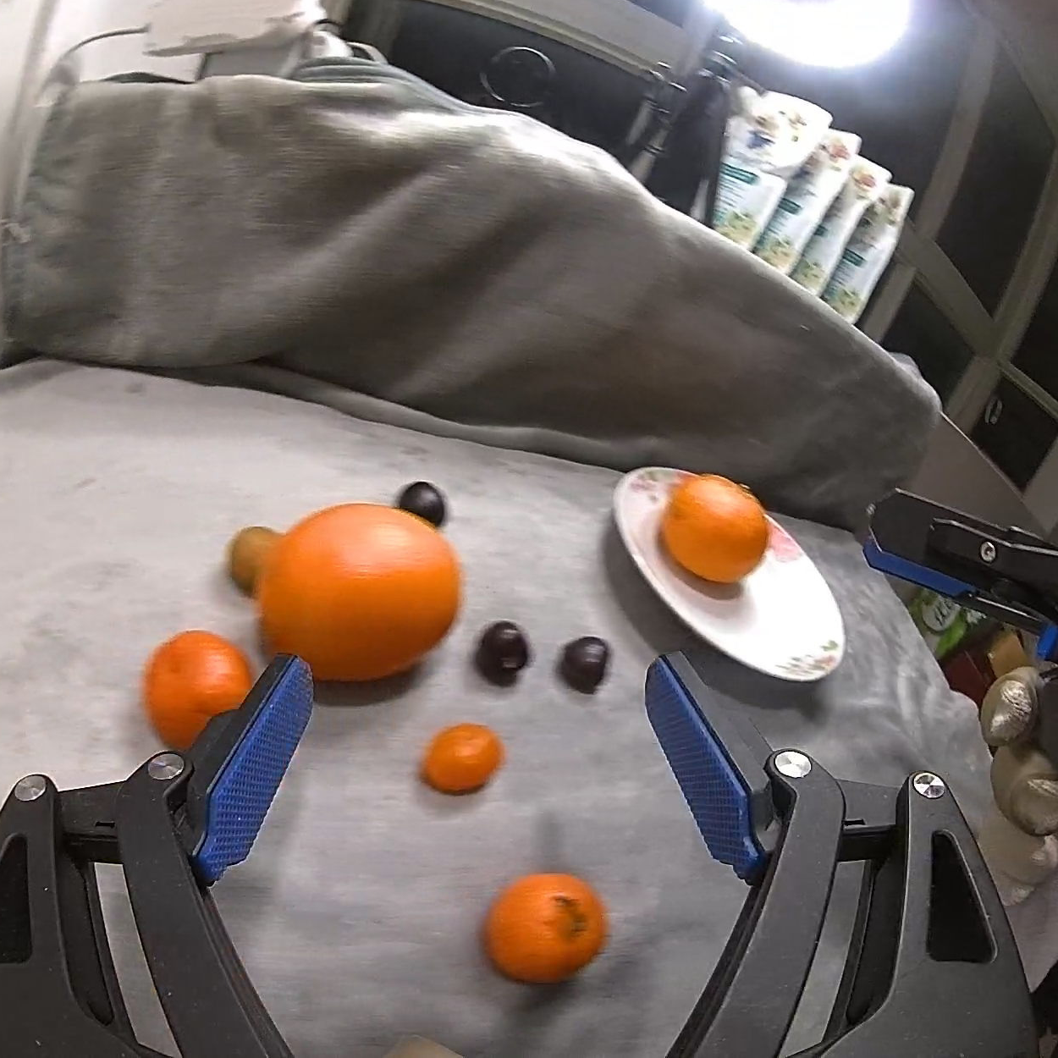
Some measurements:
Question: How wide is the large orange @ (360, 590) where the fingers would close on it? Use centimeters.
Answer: 7.2

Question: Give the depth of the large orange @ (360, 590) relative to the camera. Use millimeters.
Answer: 162

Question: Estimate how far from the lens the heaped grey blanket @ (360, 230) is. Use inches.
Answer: 10.0

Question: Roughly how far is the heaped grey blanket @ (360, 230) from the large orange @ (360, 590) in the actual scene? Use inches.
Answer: 8.2

